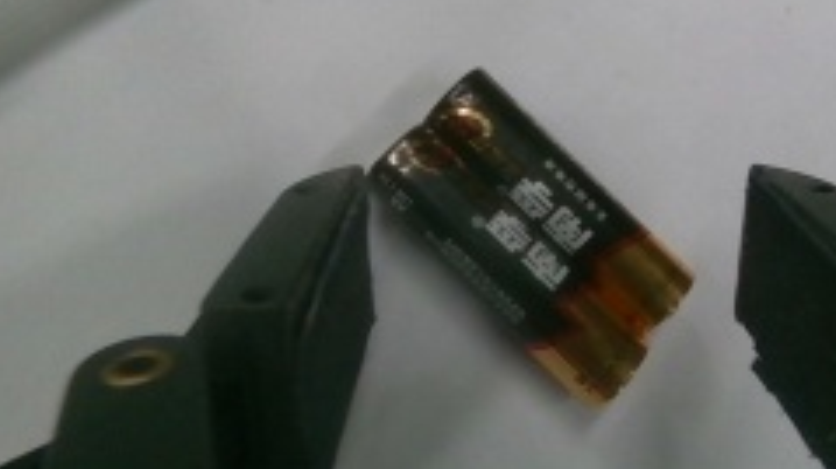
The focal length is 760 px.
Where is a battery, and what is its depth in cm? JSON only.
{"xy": [491, 190], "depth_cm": 11.6}
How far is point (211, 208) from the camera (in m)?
0.116
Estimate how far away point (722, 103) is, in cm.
15.2
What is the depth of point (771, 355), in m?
0.093
